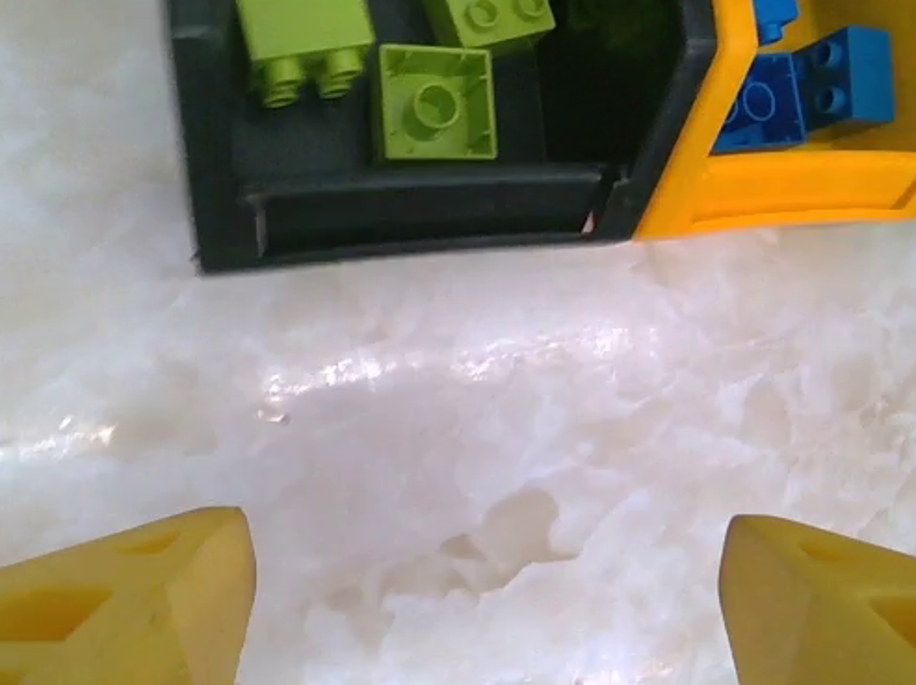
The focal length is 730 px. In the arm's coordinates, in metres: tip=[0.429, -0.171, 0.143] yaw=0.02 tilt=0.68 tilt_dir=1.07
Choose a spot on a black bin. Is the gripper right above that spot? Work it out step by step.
Black bin: pixel (418, 214)
Where the gripper would land: (322, 448)
Error right in the image ≈ 0.015 m
Error up in the image ≈ 0.062 m
Image right, in the arm's axes = (cos(yaw), sin(yaw)) = (cos(0.02), sin(0.02)) = (1.000, 0.020)
Image up, in the arm's axes = (-sin(yaw), cos(yaw)) = (-0.020, 1.000)
Move = error right × image right + error up × image up = 0.015 × (1.000, 0.020) + 0.062 × (-0.020, 1.000) = (0.014, 0.062) m
Target = tip + move = (0.429, -0.171) + (0.014, 0.062) = (0.443, -0.109) m
Distance to move = √(0.014² + 0.062²) = 0.064 m
Lined up (within 0.02 m)? 0.064 ≥ 0.02, so no
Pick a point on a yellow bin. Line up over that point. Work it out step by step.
Yellow bin: pixel (792, 193)
Where the gripper would land: (322, 448)
Error right in the image ≈ 0.134 m
Error up in the image ≈ 0.077 m
Image right, in the arm's axes = (cos(yaw), sin(yaw)) = (cos(0.02), sin(0.02)) = (1.000, 0.020)
Image up, in the arm's axes = (-sin(yaw), cos(yaw)) = (-0.020, 1.000)
Move = error right × image right + error up × image up = 0.134 × (1.000, 0.020) + 0.077 × (-0.020, 1.000) = (0.132, 0.080) m
Target = tip + move = (0.429, -0.171) + (0.132, 0.080) = (0.561, -0.091) m
Distance to move = √(0.132² + 0.080²) = 0.154 m
Lined up before the move (within 0.02 m)? 0.154 ≥ 0.02, so no
